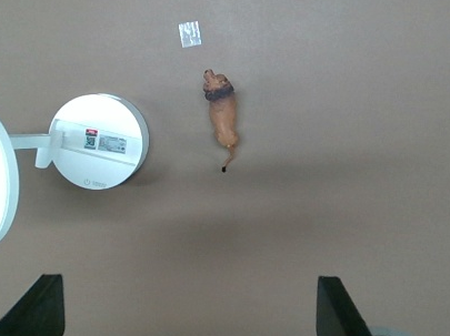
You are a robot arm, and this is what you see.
the small pale scrap at pixel (190, 34) left/right from fingers:
left 2.6 centimeters
Image-frame vertical shift to point the jaws at the small pale scrap at pixel (190, 34):
up
gripper advance to level with the small pale scrap at pixel (190, 34):
39.1 centimeters
